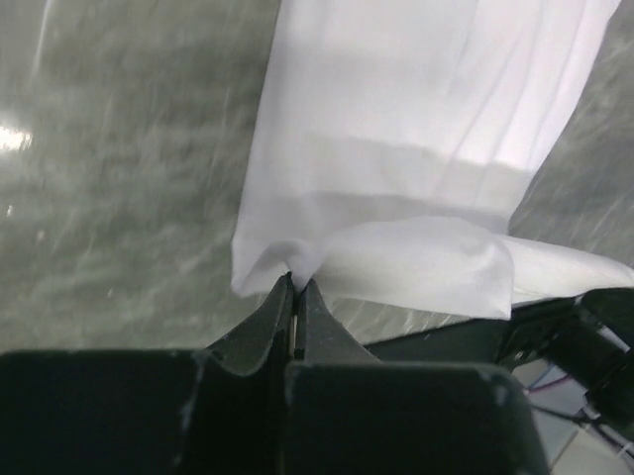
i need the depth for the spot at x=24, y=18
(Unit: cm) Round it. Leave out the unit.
14
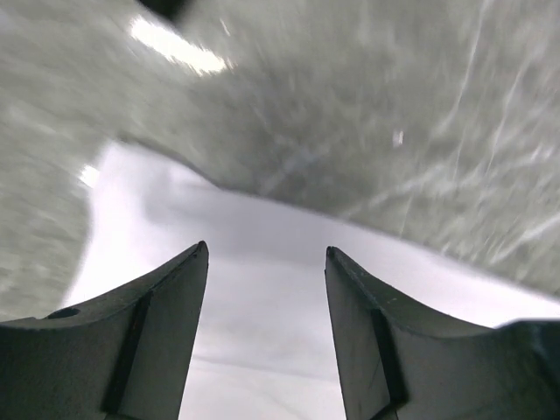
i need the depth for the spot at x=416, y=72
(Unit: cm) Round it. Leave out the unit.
19
